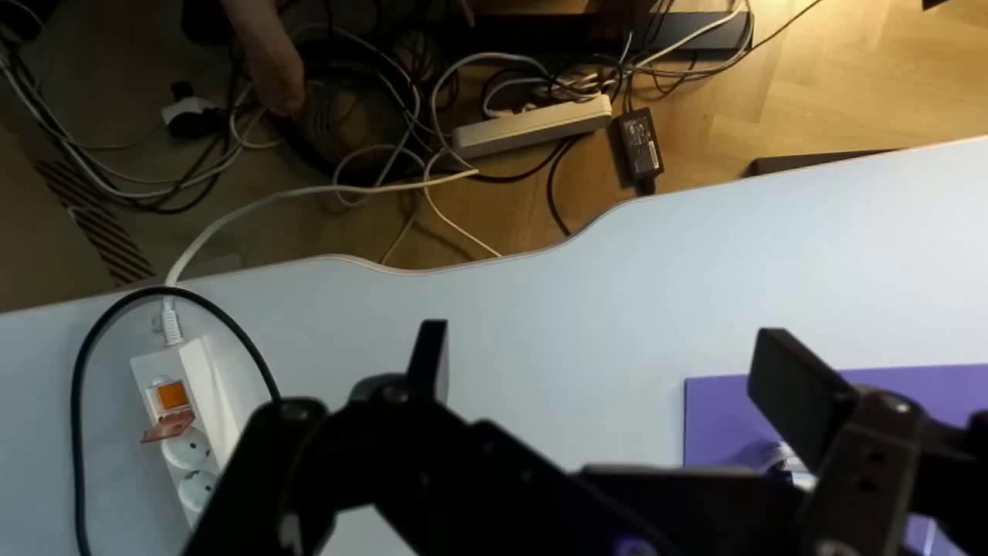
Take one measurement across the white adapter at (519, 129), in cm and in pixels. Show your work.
Real size ≈ 31.6 cm
Opposite edges: (453, 145), (611, 109)
Size in pixels = sqrt((611 - 453)^2 + (145 - 109)^2) = 162 px
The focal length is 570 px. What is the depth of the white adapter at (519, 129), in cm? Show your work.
Depth = focal length * real size / size in pixels = 570 * 31.6 / 162 = 111.2 cm
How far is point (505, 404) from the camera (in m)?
0.50
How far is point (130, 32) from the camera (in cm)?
115.6
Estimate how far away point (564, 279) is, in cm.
48.5
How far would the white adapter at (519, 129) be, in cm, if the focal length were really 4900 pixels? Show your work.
Depth = focal length * real size / size in pixels = 4900 * 31.6 / 162 = 955.8 cm
